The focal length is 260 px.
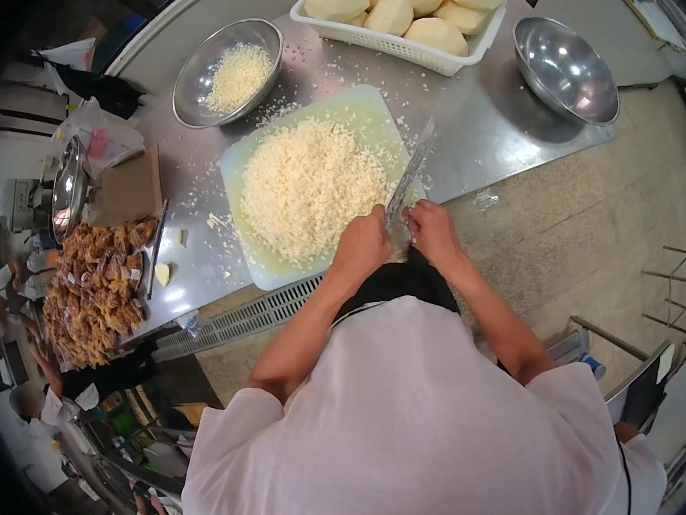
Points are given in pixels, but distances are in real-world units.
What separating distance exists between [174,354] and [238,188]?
2.159 m

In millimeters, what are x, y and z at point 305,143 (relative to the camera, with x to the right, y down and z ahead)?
(-72, -208, 452)

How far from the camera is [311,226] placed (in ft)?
1.612

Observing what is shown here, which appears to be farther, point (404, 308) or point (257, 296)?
point (257, 296)

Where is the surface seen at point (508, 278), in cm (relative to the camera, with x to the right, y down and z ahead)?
(97.6, 12.8, 133.7)

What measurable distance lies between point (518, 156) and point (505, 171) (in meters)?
0.053

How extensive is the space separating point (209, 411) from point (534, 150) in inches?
30.90

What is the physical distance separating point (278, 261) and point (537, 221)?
1.483 metres

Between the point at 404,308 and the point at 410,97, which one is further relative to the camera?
the point at 410,97

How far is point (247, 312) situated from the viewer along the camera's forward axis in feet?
5.455

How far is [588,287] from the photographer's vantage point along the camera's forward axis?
123.7 centimetres

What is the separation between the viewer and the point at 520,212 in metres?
1.263

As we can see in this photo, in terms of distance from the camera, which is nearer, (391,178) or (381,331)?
(381,331)

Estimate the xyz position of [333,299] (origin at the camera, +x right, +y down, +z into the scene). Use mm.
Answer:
(-14, 57, 357)

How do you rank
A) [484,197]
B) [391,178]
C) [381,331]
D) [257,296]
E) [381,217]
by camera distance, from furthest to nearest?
[257,296]
[484,197]
[391,178]
[381,217]
[381,331]

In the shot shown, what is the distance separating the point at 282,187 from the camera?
47.5 cm

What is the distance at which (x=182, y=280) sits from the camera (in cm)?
63.6

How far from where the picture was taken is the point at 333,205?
1.571 feet

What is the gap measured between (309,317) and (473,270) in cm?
26.1

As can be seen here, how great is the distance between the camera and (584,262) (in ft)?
3.952

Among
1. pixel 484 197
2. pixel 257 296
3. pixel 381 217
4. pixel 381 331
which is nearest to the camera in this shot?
pixel 381 331

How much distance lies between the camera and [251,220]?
0.537 meters

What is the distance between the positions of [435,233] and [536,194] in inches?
54.37
